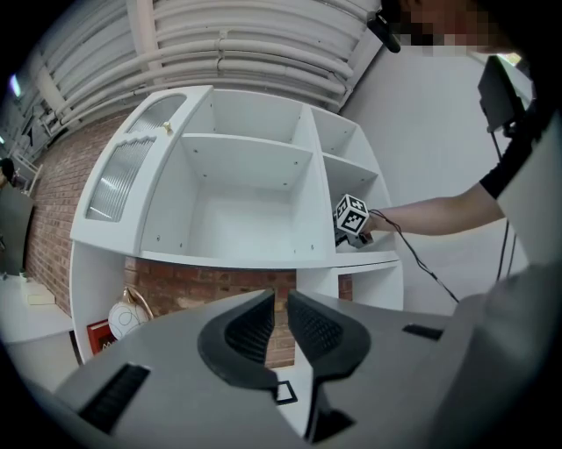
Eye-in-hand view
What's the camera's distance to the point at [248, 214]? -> 0.517 metres
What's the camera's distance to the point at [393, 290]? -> 0.335 metres
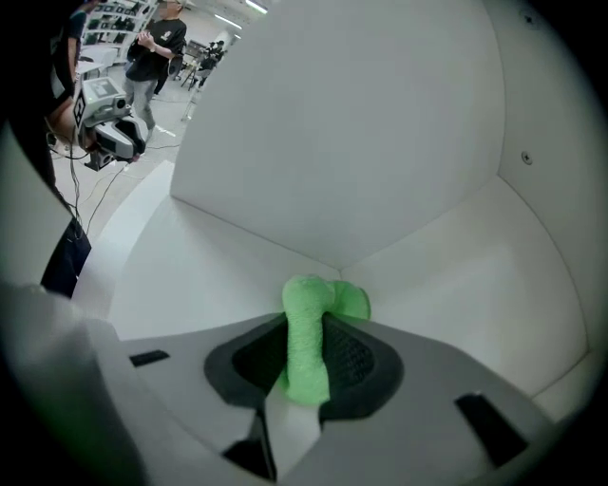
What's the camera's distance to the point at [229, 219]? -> 0.118 metres
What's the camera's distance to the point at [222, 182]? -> 0.089 metres
